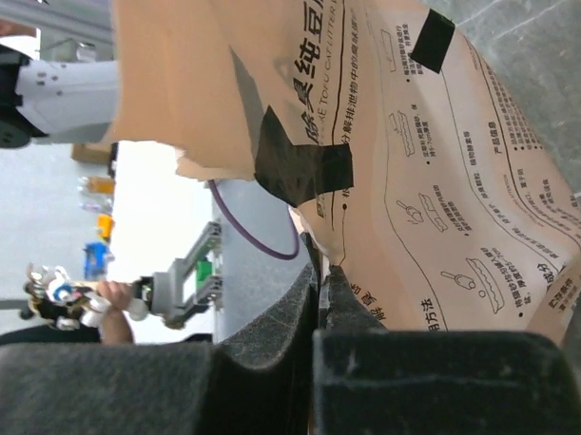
Q: Measured from the camera, is pixel (80,247) farther than pixel (414,247)?
A: yes
Q: Could you estimate how much farther pixel (99,223) is from the camera than pixel (433,45) (mm)? Leave out the unit.
A: 2615
Q: Tell me the distance from the viewpoint to pixel (256,211). (in mm) Leave out the unit.
A: 734
Q: If I drew a straight line from pixel (433,45) to pixel (414,247), how long would it be (mm)? Leave out the unit.
A: 99
Q: How far is pixel (256,211) away from pixel (99,223) (mm)? Leave out the unit.
A: 2370
Q: Which is further off, pixel (95,228) or pixel (577,172)?
A: pixel (95,228)
Q: Pixel (577,172) to pixel (95,228), how far (mm)? Leave out the unit.
A: 3059
